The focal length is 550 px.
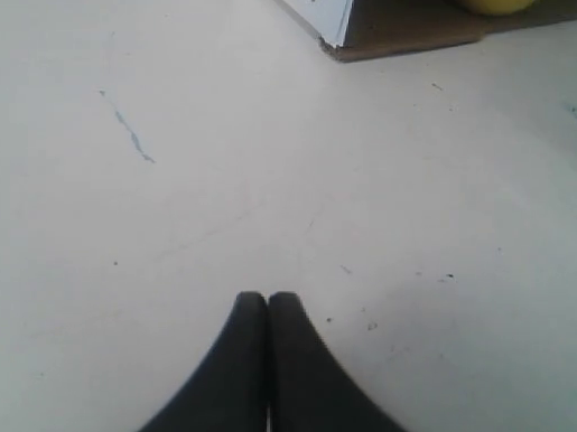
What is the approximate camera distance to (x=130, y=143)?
0.19 metres

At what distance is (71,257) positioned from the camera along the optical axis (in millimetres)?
151

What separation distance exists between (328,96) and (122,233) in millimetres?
117

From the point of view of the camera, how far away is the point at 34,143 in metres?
0.18

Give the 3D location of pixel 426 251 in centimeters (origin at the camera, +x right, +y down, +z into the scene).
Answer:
(4.5, 1.1, 18.6)

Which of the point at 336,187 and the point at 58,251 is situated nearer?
the point at 58,251

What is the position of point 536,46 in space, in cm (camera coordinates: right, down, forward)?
(14.2, -9.8, 32.3)

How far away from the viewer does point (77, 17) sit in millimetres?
239

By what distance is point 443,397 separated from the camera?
149 mm

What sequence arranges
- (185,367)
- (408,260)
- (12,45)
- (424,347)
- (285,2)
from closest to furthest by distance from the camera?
(185,367)
(424,347)
(408,260)
(12,45)
(285,2)

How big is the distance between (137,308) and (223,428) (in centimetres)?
8.1

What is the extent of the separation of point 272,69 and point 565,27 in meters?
0.22

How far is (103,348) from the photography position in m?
0.14

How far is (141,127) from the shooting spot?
0.648ft

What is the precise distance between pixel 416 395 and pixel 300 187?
3.08 inches

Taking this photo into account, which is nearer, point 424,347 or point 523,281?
point 424,347

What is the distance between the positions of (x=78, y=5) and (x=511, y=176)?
204mm

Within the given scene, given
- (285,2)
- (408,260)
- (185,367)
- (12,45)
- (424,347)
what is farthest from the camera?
(285,2)

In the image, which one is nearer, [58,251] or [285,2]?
[58,251]

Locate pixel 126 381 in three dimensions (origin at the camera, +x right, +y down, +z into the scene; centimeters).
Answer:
(-3.8, 3.9, 13.1)

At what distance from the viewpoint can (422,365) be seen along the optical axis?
0.15 meters

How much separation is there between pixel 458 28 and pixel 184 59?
0.15 m

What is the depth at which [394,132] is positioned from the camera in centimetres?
23.1
